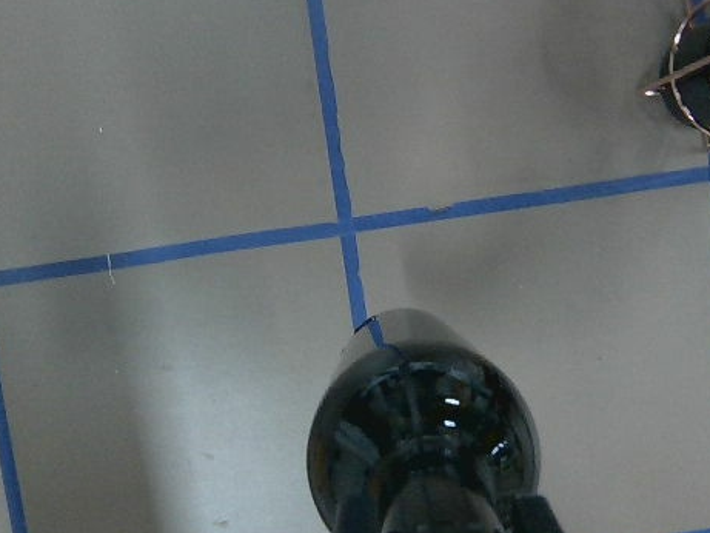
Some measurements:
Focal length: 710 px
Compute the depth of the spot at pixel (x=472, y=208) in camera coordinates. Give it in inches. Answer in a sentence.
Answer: The camera is separated from the spot at pixel (x=472, y=208) by 18.1 in.
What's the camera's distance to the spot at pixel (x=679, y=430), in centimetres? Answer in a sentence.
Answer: The spot at pixel (x=679, y=430) appears at a camera distance of 46.1 cm.
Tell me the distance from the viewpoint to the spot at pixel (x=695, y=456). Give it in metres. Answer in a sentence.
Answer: Along the camera's viewing axis, the spot at pixel (x=695, y=456) is 0.462 m out.
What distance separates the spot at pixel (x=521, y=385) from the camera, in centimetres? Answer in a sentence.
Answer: The range from the camera to the spot at pixel (x=521, y=385) is 46.4 cm.
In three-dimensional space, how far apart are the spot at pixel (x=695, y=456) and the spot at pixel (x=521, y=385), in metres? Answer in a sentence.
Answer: Measured in 3D, the distance from the spot at pixel (x=695, y=456) to the spot at pixel (x=521, y=385) is 0.127 m.
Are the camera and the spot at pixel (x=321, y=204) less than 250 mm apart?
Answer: No.
